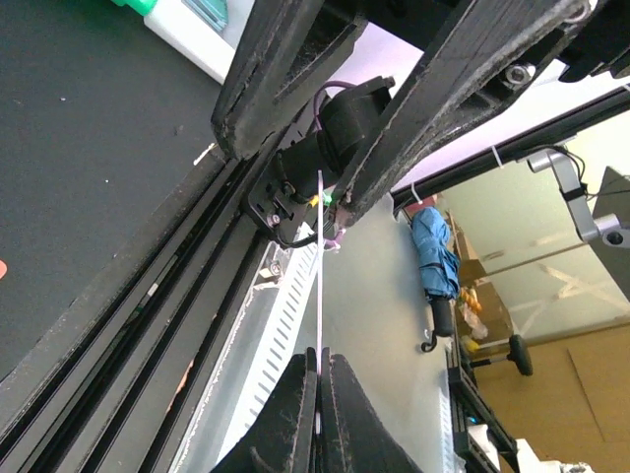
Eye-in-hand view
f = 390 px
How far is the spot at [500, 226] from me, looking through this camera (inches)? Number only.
122.6
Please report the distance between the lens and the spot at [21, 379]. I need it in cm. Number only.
18.4
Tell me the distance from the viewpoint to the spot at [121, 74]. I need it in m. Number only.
0.304
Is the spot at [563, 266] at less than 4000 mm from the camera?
Yes
